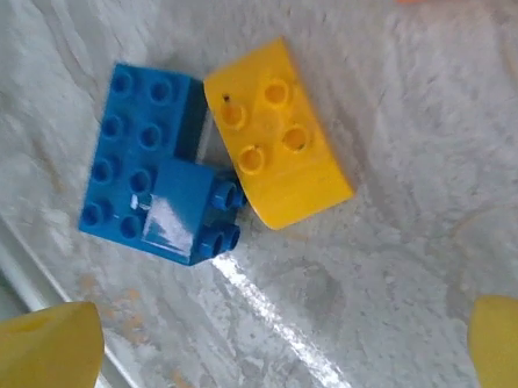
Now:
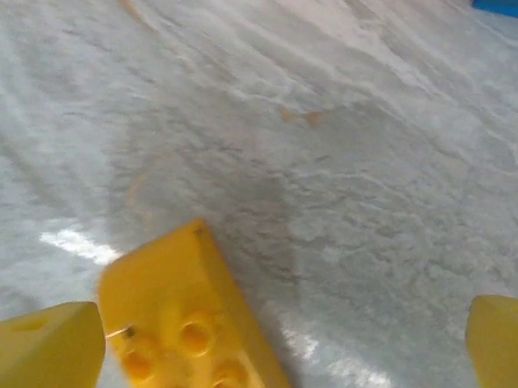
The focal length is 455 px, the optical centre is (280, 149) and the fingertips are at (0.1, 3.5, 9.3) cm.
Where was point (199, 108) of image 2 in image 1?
out of view
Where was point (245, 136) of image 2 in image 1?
out of view
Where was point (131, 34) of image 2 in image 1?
[507, 97]
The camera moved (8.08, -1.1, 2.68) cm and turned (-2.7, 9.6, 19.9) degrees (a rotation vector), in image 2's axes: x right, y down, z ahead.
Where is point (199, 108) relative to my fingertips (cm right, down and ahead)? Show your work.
Match in image 1: out of view, so can't triangulate
Depth ~ 12.9 cm
Right of the camera = (x - centre x) * depth / focal length = (199 - 280) * 12.9 / 455 = -2.3 cm
Down from the camera = (y - centre y) * depth / focal length = (108 - 149) * 12.9 / 455 = -1.2 cm
From the fingertips = (right, down, depth) - fingertips = (-2.3, -1.2, 12.9) - (0.1, 3.5, 9.3) = (-2.4, -4.7, 3.6) cm
Between the fingers? no
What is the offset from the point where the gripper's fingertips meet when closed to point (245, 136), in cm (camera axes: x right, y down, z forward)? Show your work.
Match in image 1: out of view, so can't triangulate
Depth ~ 12.8 cm
Right of the camera = (x - centre x) * depth / focal length = (245 - 280) * 12.8 / 455 = -1.0 cm
Down from the camera = (y - centre y) * depth / focal length = (136 - 149) * 12.8 / 455 = -0.4 cm
From the fingertips = (right, down, depth) - fingertips = (-1.0, -0.4, 12.8) - (0.1, 3.5, 9.3) = (-1.1, -3.9, 3.5) cm
Between the fingers? no
